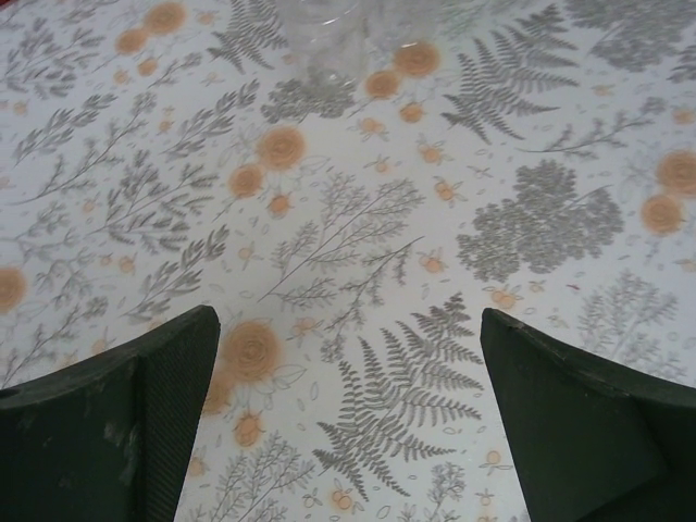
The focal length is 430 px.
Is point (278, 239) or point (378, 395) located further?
point (278, 239)

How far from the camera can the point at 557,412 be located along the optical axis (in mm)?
91

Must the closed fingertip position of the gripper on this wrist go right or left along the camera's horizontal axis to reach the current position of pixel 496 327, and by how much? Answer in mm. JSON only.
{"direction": "right", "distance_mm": 45}

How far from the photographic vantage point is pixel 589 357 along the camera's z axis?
0.314 ft

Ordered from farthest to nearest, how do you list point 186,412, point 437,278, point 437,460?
1. point 437,278
2. point 437,460
3. point 186,412

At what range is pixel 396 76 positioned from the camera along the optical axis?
1.243ft

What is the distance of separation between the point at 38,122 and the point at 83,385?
0.423 m

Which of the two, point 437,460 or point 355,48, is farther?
point 355,48

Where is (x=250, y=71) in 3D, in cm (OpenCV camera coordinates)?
(-8.6, -17.7, 39.2)

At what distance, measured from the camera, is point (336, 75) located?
38.4 cm

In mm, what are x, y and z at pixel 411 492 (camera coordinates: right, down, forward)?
(46, 157, 288)

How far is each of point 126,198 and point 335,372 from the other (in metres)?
0.233

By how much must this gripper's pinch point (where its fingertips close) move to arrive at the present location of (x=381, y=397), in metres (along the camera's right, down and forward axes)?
(0.026, 0.079, 0.157)

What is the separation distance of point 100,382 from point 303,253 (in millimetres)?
259

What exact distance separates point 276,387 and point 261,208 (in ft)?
0.473

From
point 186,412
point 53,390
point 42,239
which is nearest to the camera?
point 53,390

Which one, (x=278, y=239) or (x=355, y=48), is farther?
(x=355, y=48)

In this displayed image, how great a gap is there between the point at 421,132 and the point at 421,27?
0.110 metres

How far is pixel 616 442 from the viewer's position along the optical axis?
0.071m

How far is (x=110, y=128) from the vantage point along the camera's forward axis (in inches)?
15.25

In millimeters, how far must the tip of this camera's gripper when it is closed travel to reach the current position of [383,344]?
175

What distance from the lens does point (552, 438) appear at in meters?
0.093

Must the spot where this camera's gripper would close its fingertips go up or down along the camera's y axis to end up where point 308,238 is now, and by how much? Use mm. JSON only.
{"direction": "up", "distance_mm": 37}

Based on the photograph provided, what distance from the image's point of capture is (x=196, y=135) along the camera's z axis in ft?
1.240

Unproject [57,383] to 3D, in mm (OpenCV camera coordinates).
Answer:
(-56, 24, 83)

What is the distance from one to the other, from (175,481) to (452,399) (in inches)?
8.96

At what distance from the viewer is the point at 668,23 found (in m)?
0.372
